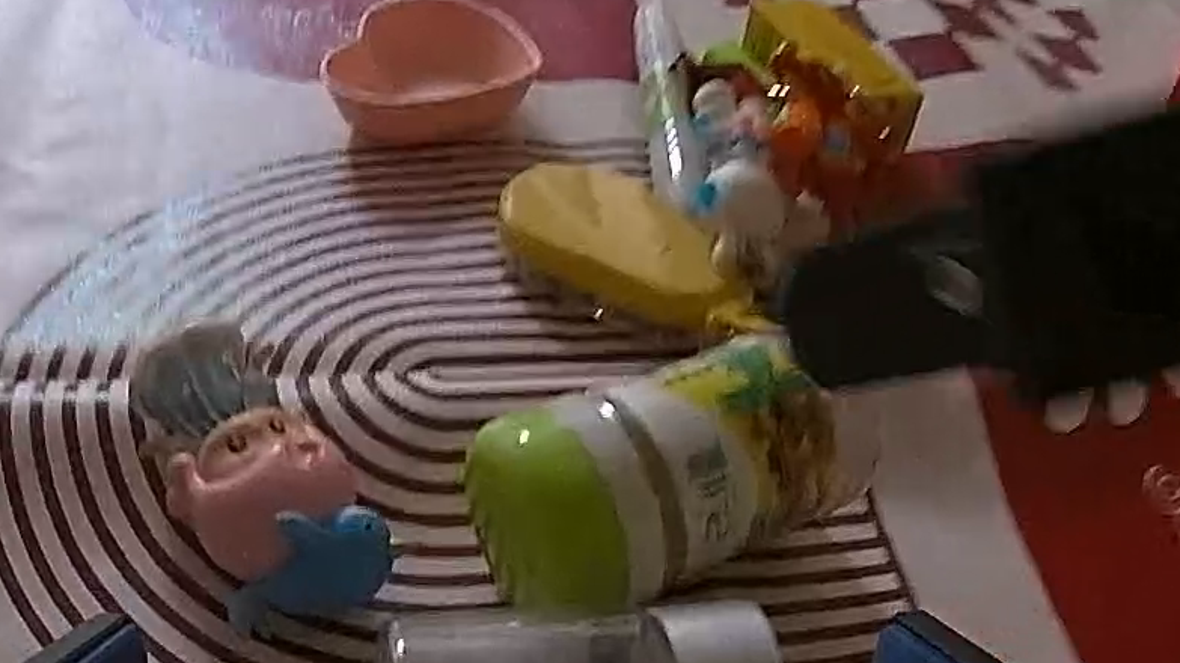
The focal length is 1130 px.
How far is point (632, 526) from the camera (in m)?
0.211
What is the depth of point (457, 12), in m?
0.385
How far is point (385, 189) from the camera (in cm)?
33.9
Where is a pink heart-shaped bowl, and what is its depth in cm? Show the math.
Pixel: (428, 47)
Opposite edges: (323, 70), (538, 70)
Size in pixels = 538 - 323 = 215 px
Physical size: about 7.1 cm
Depth = focal length * physical size / size in pixels = 1130 * 7.1 / 215 = 37.3 cm
